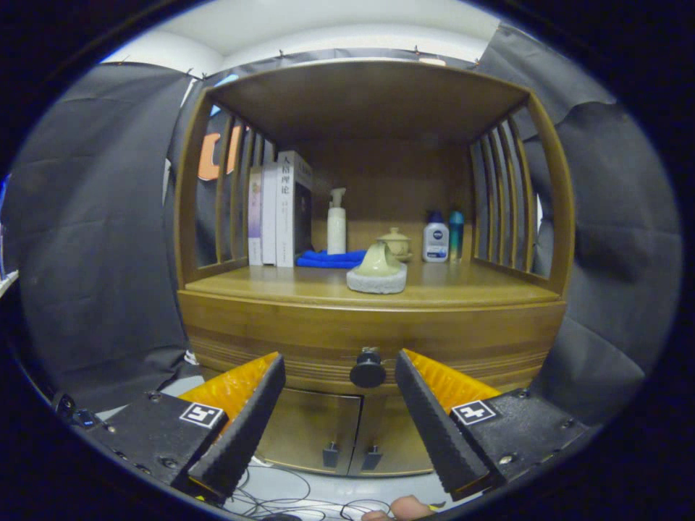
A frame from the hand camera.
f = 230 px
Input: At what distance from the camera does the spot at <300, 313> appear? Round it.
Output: 23 cm
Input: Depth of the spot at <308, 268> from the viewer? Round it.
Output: 43 cm
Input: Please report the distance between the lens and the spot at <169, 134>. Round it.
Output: 78 cm
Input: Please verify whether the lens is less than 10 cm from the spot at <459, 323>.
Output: No
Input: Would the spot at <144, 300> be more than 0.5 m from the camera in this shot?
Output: Yes
